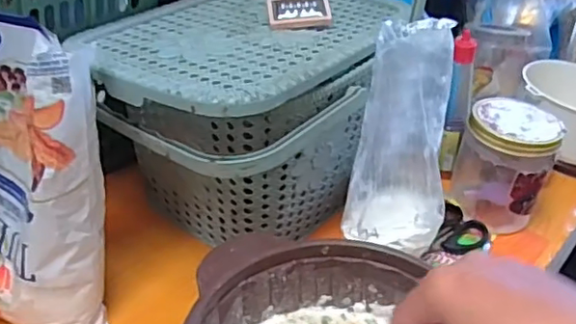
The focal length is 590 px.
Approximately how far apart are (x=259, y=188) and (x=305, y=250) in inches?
2.94

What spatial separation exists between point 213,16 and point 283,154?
20.3 cm

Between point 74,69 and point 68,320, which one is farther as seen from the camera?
point 68,320

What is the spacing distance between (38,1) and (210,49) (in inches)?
5.66

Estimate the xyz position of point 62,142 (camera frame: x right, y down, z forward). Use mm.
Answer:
(-149, -13, 399)

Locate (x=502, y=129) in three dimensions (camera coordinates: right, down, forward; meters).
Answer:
(0.202, -0.030, 0.549)

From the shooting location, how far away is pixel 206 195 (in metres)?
0.538

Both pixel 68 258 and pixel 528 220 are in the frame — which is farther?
pixel 528 220

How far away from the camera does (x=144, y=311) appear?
51.1 cm

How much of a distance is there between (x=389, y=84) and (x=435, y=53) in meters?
0.047

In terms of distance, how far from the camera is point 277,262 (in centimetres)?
44.7

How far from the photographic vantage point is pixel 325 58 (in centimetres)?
48.0

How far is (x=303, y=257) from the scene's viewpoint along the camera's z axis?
459 millimetres

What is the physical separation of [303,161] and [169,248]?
0.550ft

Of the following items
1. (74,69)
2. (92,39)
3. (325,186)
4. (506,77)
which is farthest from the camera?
(506,77)

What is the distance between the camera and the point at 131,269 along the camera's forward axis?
556 mm

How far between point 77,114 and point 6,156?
9.9cm

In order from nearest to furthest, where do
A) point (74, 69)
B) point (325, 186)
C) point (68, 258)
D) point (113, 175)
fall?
point (74, 69) → point (68, 258) → point (325, 186) → point (113, 175)

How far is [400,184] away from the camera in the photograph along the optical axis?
1.624 ft

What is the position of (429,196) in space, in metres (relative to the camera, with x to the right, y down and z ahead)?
(0.120, 0.029, 0.499)

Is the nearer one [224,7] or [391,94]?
[391,94]

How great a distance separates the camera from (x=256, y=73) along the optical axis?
0.461m

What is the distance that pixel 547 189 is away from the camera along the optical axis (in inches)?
26.00
